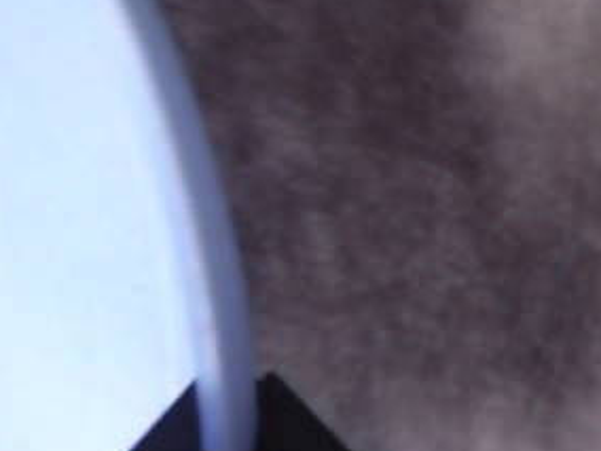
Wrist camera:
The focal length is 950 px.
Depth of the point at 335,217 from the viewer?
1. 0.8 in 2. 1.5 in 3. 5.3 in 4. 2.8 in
3
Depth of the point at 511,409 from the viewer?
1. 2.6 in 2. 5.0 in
2
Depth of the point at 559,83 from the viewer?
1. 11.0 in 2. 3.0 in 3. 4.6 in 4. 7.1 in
3
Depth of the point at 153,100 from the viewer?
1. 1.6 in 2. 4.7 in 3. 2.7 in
2
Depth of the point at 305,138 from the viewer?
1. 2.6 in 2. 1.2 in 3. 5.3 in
3
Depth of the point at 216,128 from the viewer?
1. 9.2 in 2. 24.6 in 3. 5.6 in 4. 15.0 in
3
